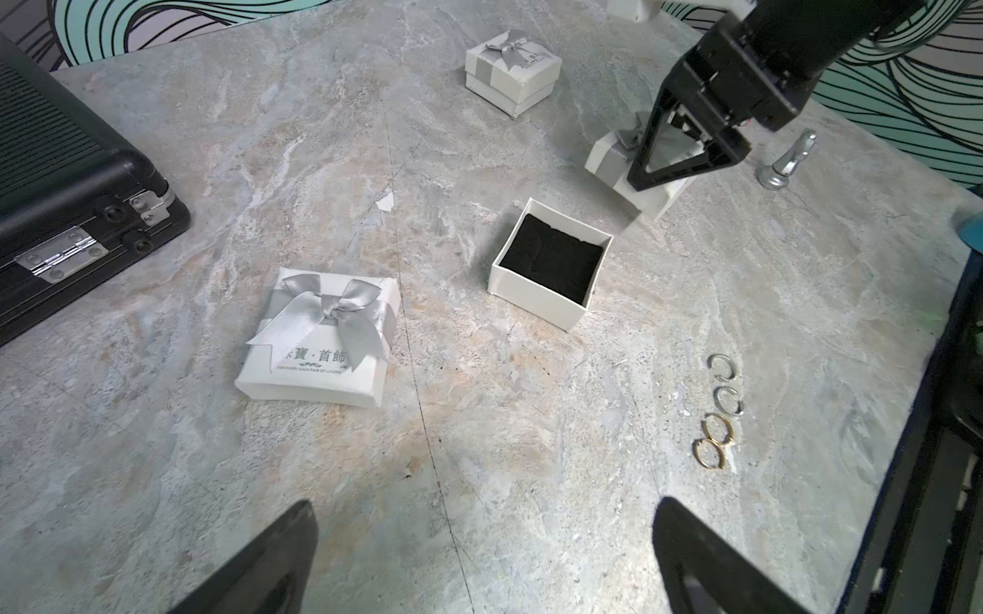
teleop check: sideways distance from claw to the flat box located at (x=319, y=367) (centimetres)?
9.3 cm to the left.
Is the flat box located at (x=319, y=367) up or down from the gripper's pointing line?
Down.
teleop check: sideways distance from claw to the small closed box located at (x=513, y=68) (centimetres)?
2.8 cm to the right.
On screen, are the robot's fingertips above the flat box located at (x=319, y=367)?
No.
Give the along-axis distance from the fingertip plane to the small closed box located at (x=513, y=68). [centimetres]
Roughly 35.1 cm.
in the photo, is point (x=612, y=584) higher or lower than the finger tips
Lower.
